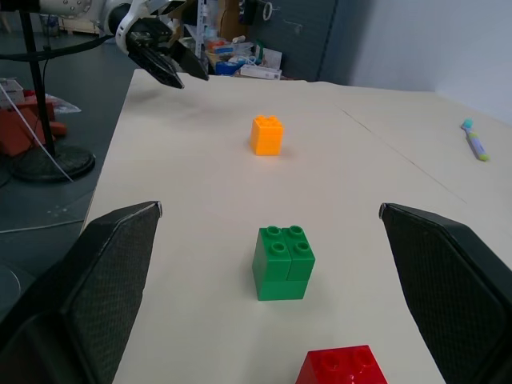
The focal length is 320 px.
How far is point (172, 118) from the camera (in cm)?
44.6
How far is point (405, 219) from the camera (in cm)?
8.8
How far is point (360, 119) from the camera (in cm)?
58.3
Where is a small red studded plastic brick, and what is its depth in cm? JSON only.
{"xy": [342, 366], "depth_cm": 14.1}
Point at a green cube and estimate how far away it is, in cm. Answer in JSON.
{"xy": [302, 258], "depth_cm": 19.7}
